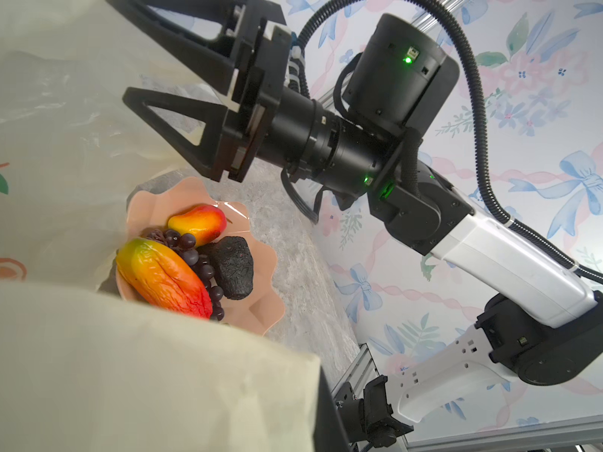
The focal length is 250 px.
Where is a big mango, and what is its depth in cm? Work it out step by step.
Location: (203, 222)
Edge pixels: (191, 210), (206, 243)
Size in pixels = √((206 - 191)² + (243 - 210)²) = 36 px
Physical size ≈ 4.9 cm
Depth = focal length × physical size / size in pixels = 250 × 4.9 / 36 = 34.0 cm
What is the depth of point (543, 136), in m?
0.611
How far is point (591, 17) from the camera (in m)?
0.579
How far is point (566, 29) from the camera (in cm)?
60.0
